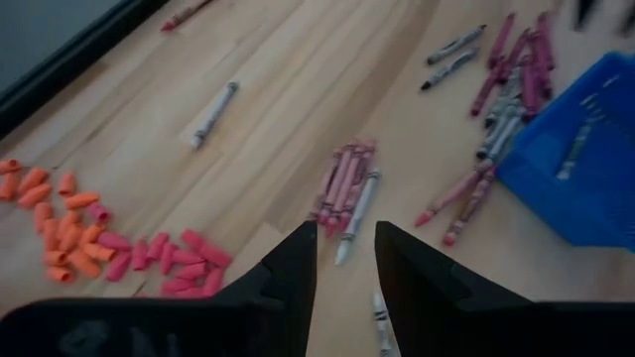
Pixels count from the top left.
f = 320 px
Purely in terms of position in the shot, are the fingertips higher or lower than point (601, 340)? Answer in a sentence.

In the shot, the fingertips appear higher than point (601, 340).

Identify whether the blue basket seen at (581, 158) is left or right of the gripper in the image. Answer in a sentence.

For the blue basket seen at (581, 158), it's right.

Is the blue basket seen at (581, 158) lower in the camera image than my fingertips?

No.

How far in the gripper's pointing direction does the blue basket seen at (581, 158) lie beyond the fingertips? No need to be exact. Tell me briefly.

Approx. 8 in.

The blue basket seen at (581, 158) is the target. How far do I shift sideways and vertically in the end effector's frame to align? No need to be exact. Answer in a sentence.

Move the gripper 9 in to the right and 1 in down.

